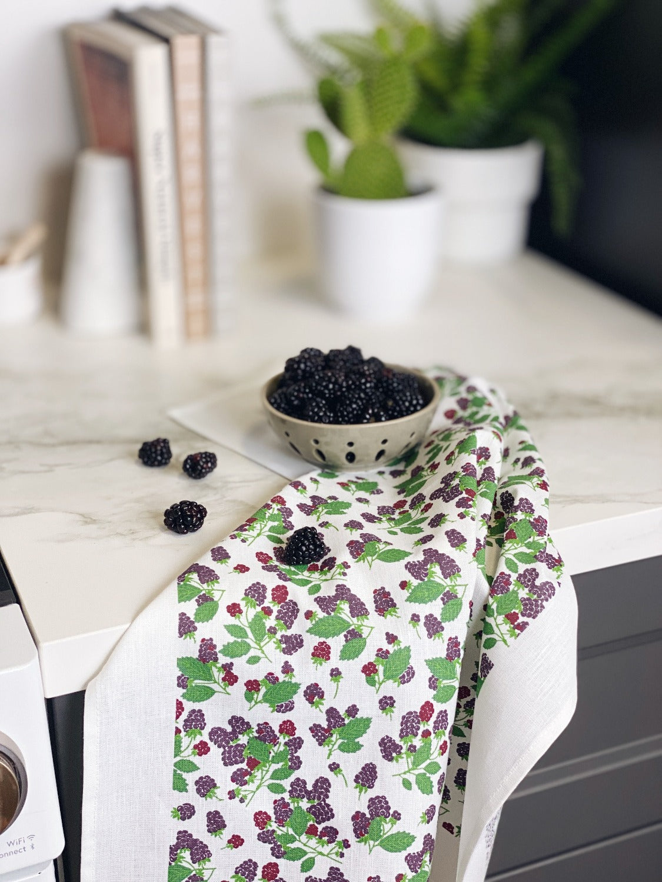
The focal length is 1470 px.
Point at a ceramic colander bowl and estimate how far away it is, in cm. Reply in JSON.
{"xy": [353, 437], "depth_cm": 96.0}
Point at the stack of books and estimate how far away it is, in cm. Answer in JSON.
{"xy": [167, 151], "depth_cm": 113.4}
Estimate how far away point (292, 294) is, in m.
1.296
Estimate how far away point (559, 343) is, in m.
1.199
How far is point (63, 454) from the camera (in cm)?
101.6
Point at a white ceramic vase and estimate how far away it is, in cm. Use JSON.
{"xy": [102, 249], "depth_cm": 118.8}
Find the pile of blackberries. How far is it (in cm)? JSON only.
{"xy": [345, 388], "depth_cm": 96.5}
